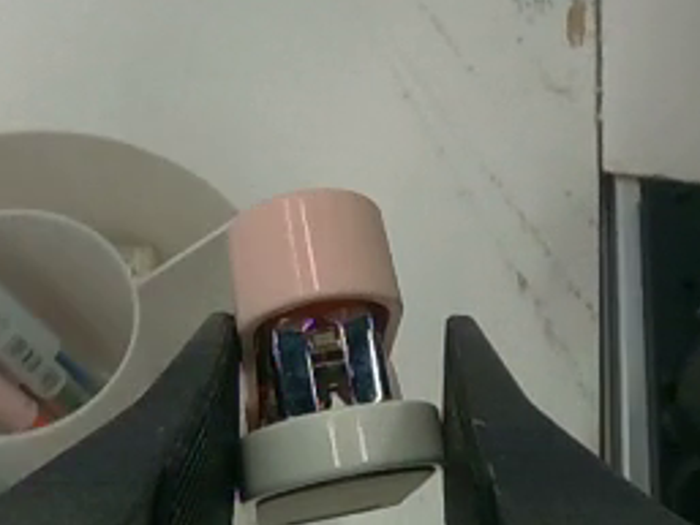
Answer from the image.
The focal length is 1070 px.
Question: Pixel <265, 112> is it farther from camera than pixel <303, 240>? (Y/N)
Answer: Y

Question: What is the Euclidean distance between pixel <148, 431> and pixel <303, 240>, in metres? No need to be exact.
Answer: 0.04 m

Question: From where this photo was taken, how far away is pixel <518, 333>, in metres? No need to be exact.
Answer: 0.41 m

Question: Estimate the distance from the camera to pixel <595, 50>. (Unit: metres) No need to be exact.
Answer: 0.48 m

Question: Along the viewing direction, how far away is pixel <194, 161>, in metres? No need to be exact.
Answer: 0.43 m

Question: What distance separates pixel <665, 175> from the camera, in metres? No need to be exact.
Answer: 0.44 m

